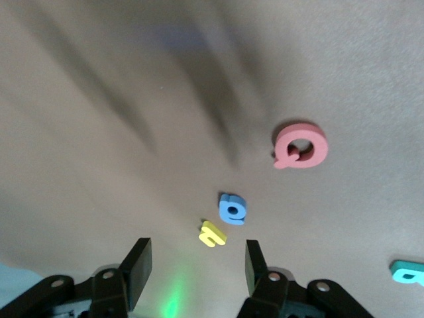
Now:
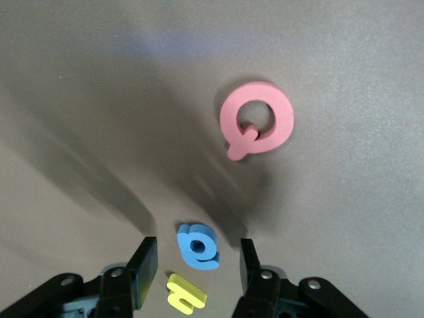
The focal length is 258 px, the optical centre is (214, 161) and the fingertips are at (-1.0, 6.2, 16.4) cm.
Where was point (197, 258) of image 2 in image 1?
[230, 216]
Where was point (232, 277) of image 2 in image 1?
[250, 230]
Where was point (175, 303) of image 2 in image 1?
[204, 239]
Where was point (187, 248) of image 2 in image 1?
[225, 210]
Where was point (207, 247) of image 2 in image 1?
[239, 212]
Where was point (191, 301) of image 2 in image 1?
[215, 240]
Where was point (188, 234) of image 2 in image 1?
[228, 202]
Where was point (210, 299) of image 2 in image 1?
[230, 240]
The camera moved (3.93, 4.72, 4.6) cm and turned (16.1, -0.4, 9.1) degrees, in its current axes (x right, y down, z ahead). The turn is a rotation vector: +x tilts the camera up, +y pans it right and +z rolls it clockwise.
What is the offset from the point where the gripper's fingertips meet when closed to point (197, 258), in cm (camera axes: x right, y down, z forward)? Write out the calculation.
Match in image 1: (230, 216)
Lens distortion: small
Without the rotation = (230, 216) rotated by (-16.1, 0.4, -9.1) degrees = (249, 295)
Shift in x = 249 − 197 = 52 px
Pixels from centre = 249 − 214 = 35 px
Depth = (focal length × move right − pixels from centre × move ahead) ÷ shift = (258 × 3.93 − 35 × 4.6) ÷ 52 = (1013.94 − 161) ÷ 52 = 852.94 ÷ 52 = 16.4 cm
Right of the camera = (x − centre x) × depth ÷ focal length = (197 − 214) × 16.4 ÷ 258 = -1.1 cm
Down from the camera = (y − centre y) × depth ÷ focal length = (258 − 161) × 16.4 ÷ 258 = 6.2 cm
From the fingertips = (right, down, depth) − fingertips = (-1.1, 6.2, 16.4) − (-1.0, 6.2, 16.4) = (-0.1, 0.0, 0.0) cm
Between the fingers? yes
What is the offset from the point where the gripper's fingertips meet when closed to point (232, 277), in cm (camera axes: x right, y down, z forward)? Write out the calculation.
Match in image 1: (250, 230)
Lens distortion: small
Without the rotation = (250, 230) rotated by (-16.1, 0.4, -9.1) degrees = (274, 308)
Shift in x = 274 − 232 = 42 px
Pixels from centre = 274 − 214 = 60 px
Depth = (focal length × move right − pixels from centre × move ahead) ÷ shift = (258 × 3.93 − 60 × 4.6) ÷ 42 = (1013.94 − 276) ÷ 42 = 737.94 ÷ 42 = 17.6 cm
Right of the camera = (x − centre x) × depth ÷ focal length = (232 − 214) × 17.6 ÷ 258 = 1.2 cm
Down from the camera = (y − centre y) × depth ÷ focal length = (277 − 161) × 17.6 ÷ 258 = 7.9 cm
From the fingertips = (right, down, depth) − fingertips = (1.2, 7.9, 17.6) − (-1.0, 6.2, 16.4) = (2.2, 1.7, 1.2) cm
Between the fingers? no
